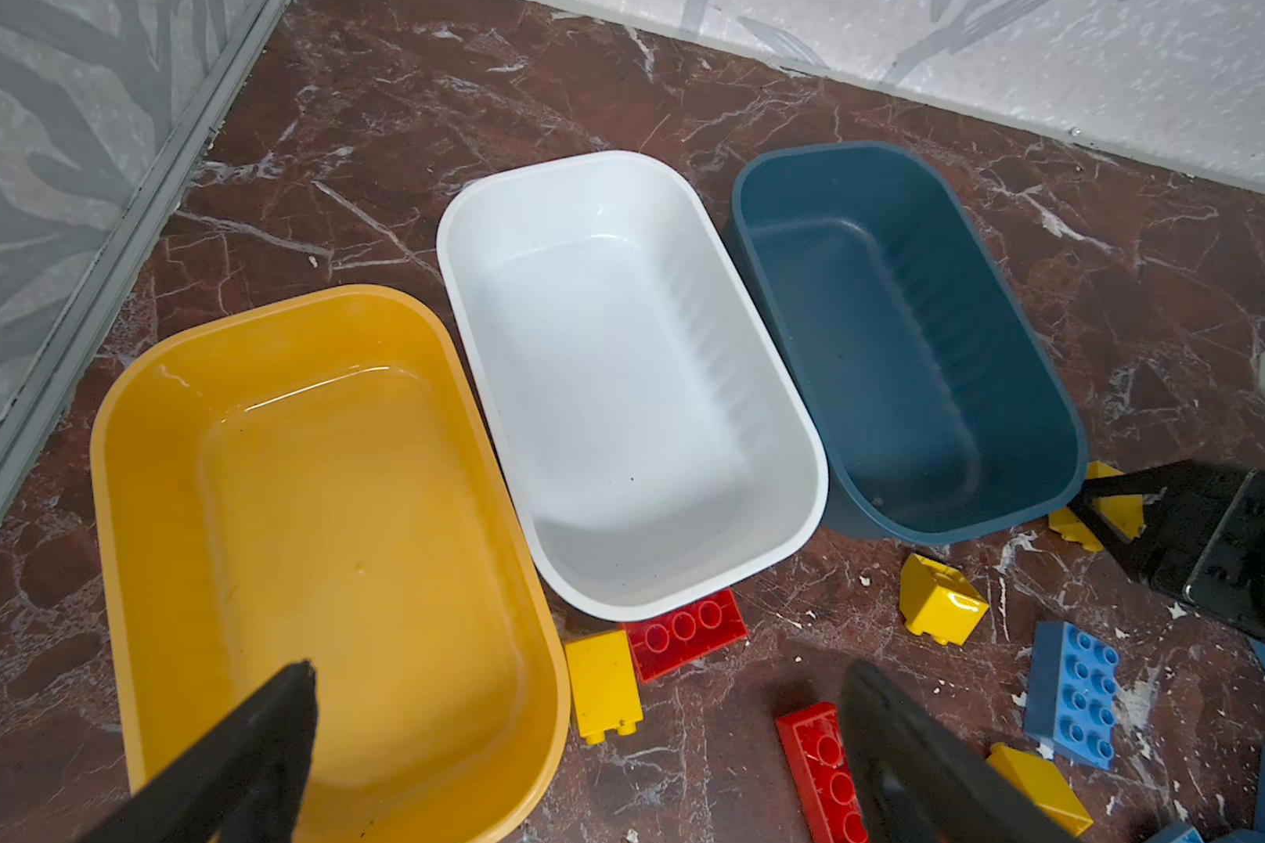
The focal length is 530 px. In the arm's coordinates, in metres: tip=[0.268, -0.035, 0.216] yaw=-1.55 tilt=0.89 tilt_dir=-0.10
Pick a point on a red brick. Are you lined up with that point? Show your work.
Red brick: at (815, 765)
Spot straight below the gripper: (516, 663)
Error right in the picture ≈ 0.156 m
Error up in the picture ≈ -0.047 m
Picture right, in the arm's axes = (cos(yaw), sin(yaw)) = (cos(-1.55), sin(-1.55)) = (0.021, -1.000)
Picture up, in the arm's axes = (-sin(yaw), cos(yaw)) = (1.000, 0.021)
Move = error right × picture right + error up × picture up = 0.156 × (0.021, -1.000) + (-0.047) × (1.000, 0.021) = (-0.044, -0.157) m
Goal = tip + move = (0.268, -0.035) + (-0.044, -0.157) = (0.224, -0.192) m
Distance to move = √((-0.044)² + (-0.157)²) = 0.163 m
Lined up (within 0.02 m)? 0.163 ≥ 0.02, so no
